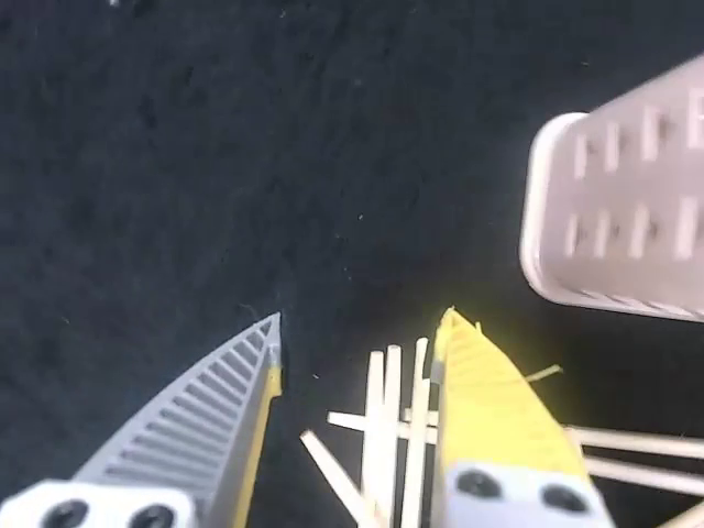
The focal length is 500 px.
Query: Distance of pixel [106, 378] from the lens in inches? Round it.
Result: 7 in
Query: How far away does pixel [300, 306] sit from the point where this was shot in inches? Round it.
Result: 7 in
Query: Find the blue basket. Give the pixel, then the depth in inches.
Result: I can't find the blue basket in this picture.
Query: So how far is pixel [85, 180] from the basket at [622, 215] in inches? Round it.
Result: 6 in
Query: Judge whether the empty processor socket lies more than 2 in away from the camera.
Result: I can't find the empty processor socket in this picture.
